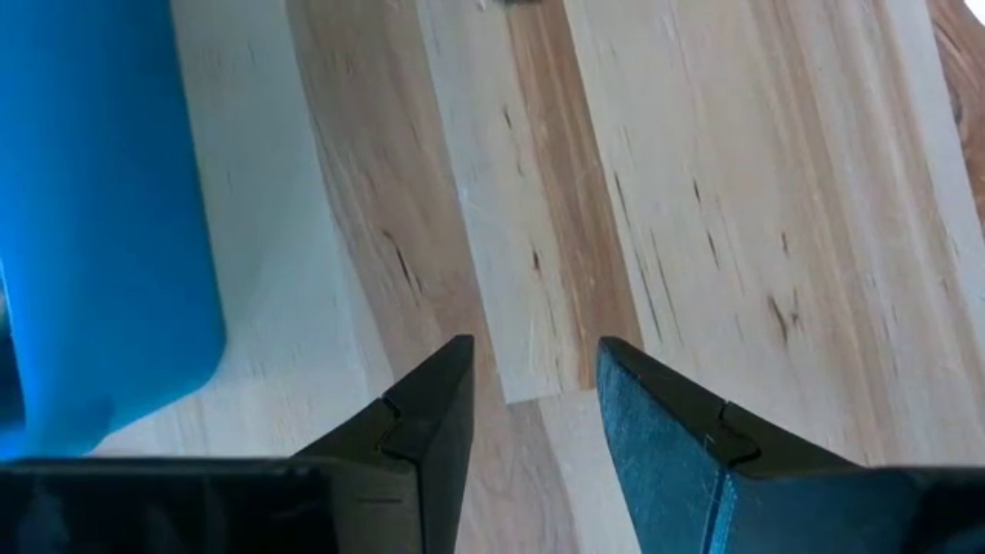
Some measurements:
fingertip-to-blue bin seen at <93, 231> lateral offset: Left by 0.114 m
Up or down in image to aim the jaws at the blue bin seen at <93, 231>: Up
